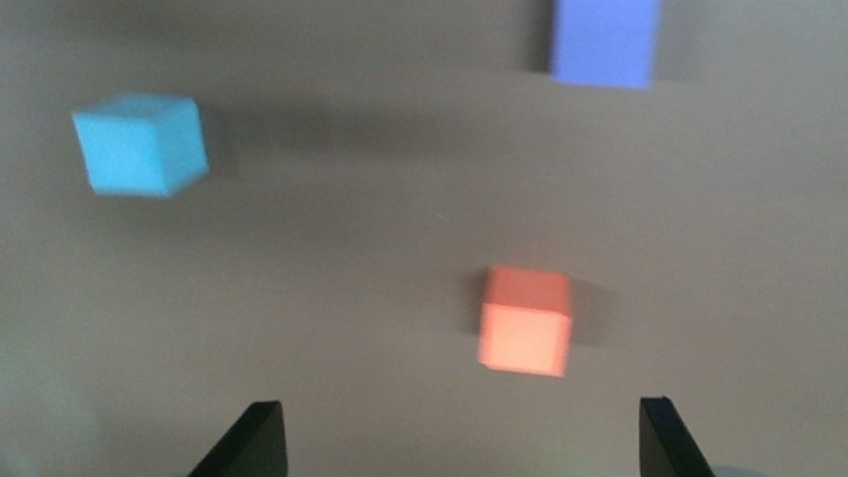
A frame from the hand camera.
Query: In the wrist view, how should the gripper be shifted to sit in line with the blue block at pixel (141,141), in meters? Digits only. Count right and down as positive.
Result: -0.251, -0.064
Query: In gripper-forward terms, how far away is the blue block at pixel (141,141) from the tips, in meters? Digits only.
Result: 0.285
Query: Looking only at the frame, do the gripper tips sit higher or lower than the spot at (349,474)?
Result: higher
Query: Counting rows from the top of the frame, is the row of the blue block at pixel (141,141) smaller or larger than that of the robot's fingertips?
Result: smaller
